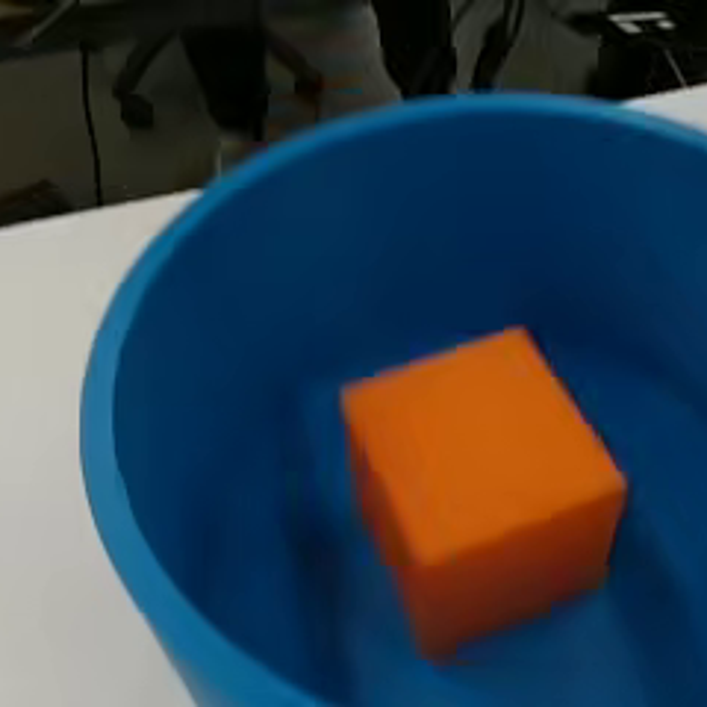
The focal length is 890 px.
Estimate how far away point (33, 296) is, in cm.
34.4
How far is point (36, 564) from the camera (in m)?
0.271
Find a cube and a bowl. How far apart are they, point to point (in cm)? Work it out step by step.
Cube: at (481, 472), depth ~ 20.4 cm
Bowl: at (134, 366), depth ~ 19.1 cm
Gap in the image plane ~ 8.0 cm
Depth gap = 20.4 - 19.1 = 1.3 cm
Distance = sqrt(gap in the image plane**2 + depth gap**2) = sqrt(8.0**2 + 1.3**2) = 8.1 cm
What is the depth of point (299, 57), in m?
1.998
